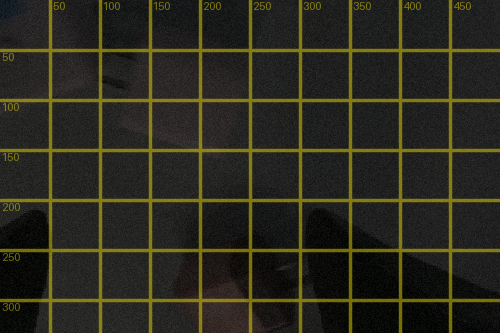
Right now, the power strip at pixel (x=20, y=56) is 9.1 centimetres from the gripper tips.
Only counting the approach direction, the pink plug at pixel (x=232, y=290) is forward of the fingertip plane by 1.6 centimetres.
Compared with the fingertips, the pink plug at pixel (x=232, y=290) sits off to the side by 2.5 centimetres to the right.
